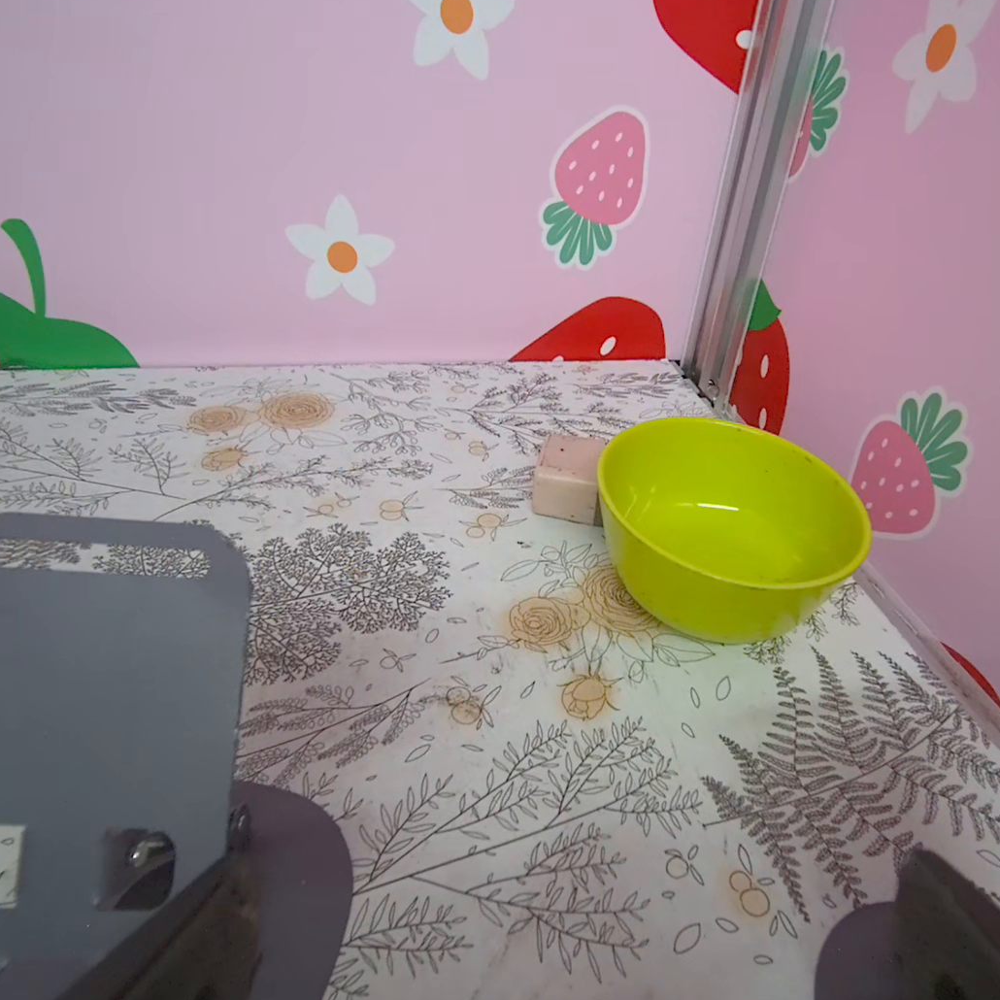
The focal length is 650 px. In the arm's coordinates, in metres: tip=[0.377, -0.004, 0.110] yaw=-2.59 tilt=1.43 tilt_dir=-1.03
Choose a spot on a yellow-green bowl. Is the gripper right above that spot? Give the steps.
Yellow-green bowl: at (739, 526)
Spot straight below the gripper: below the image
Offset right in the image ≈ 0.092 m
Offset up in the image ≈ 0.208 m
Image right, in the arm's axes = (cos(yaw), sin(yaw)) = (cos(-2.59), sin(-2.59)) = (-0.852, -0.524)
Image up, in the arm's axes = (-sin(yaw), cos(yaw)) = (0.524, -0.852)
Move = offset right × image right + offset up × image up = 0.092 × (-0.852, -0.524) + 0.208 × (0.524, -0.852) = (0.031, -0.225) m
Goal = tip + move = (0.377, -0.004) + (0.031, -0.225) = (0.408, -0.229) m
Length of the move = √(0.031² + (-0.225)²) = 0.227 m
Lined up (within 0.02 m)? 0.227 ≥ 0.02, so no
